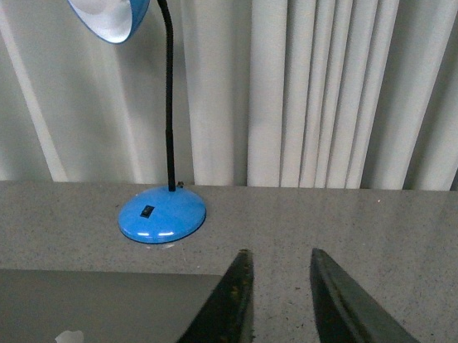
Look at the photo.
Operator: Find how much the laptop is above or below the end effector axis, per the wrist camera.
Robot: 24.1 centimeters down
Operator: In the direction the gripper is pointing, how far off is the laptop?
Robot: 15.4 centimeters
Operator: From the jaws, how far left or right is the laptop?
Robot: 21.9 centimeters left
